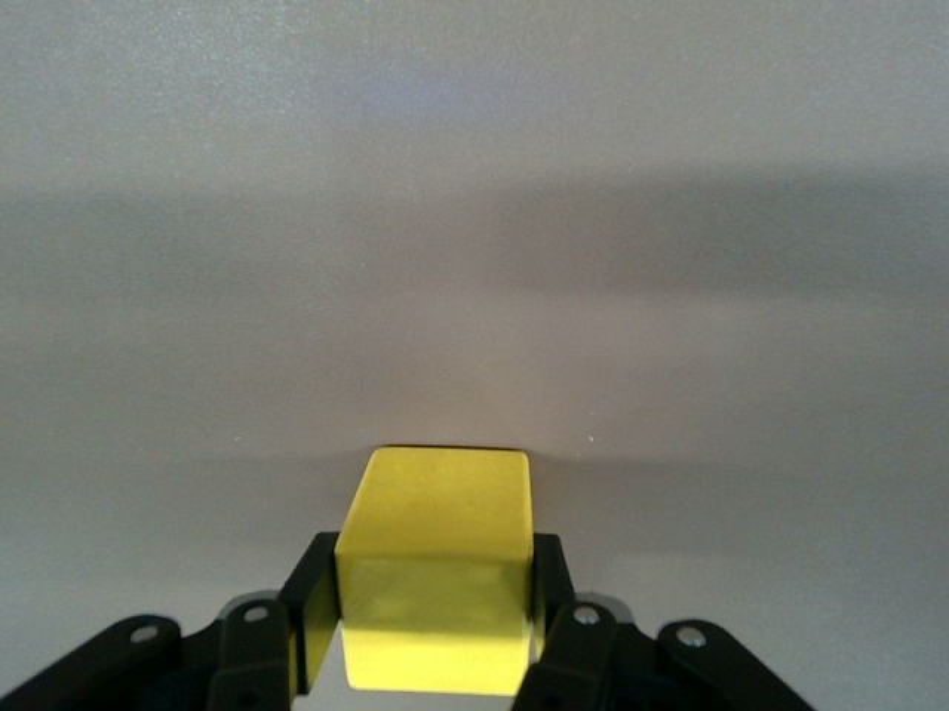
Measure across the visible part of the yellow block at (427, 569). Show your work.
Actual size ≈ 4.6 cm
Edge pixels: (336, 567), (527, 573)
Size in the image = √((527 − 336)² + (573 − 567)²) = 191 px
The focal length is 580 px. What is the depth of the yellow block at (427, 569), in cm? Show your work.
Distance = focal length × actual size ÷ size in the image = 580 × 4.6 ÷ 191 = 14.0 cm
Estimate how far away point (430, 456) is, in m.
0.18
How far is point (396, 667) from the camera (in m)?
0.15
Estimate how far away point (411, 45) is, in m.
0.14
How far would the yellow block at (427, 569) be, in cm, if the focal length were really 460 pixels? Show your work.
Distance = focal length × actual size ÷ size in the image = 460 × 4.6 ÷ 191 = 11.1 cm
